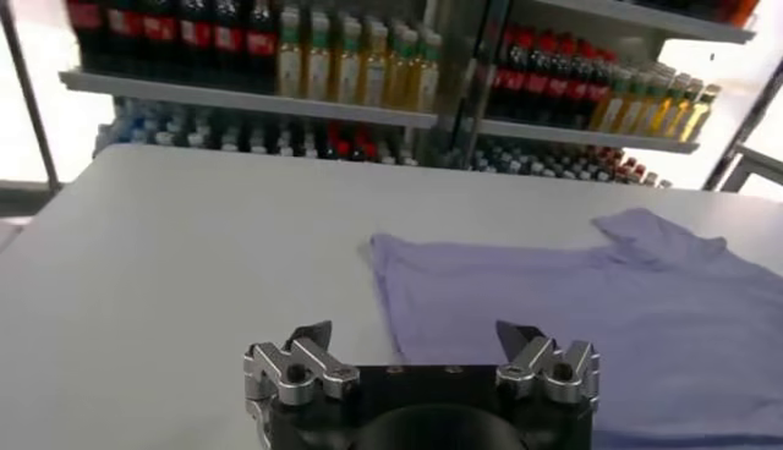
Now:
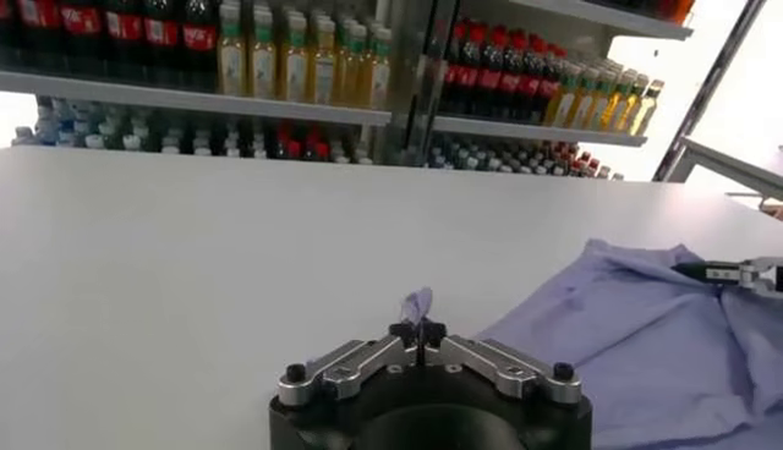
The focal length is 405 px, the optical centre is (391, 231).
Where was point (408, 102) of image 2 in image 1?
[454, 105]
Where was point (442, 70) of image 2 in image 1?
[491, 74]
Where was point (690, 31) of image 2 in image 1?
[752, 34]
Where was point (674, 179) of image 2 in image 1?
[727, 188]
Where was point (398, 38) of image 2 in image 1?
[446, 43]
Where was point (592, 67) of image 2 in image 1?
[643, 72]
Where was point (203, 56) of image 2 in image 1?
[264, 61]
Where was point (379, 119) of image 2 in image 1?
[424, 121]
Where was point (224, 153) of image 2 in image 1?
[277, 151]
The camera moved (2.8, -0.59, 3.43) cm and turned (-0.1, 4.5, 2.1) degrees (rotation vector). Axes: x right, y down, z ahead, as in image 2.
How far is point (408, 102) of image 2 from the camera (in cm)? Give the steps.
In image 1: (454, 105)
Lens distortion: small
Corrected for the turn = (454, 105) rotated by (0.1, -4.5, -2.1) degrees = (417, 104)
Shift in x = 417 − 408 = 9 px, too small to triangulate
Depth by eye ≈ 101.4 cm
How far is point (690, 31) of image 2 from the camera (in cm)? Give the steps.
In image 1: (752, 34)
Lens distortion: small
Corrected for the turn = (752, 34) rotated by (0.1, -4.5, -2.1) degrees = (692, 34)
Shift in y = 34 − 31 = 3 px, too small to triangulate
Depth by eye ≈ 126.7 cm
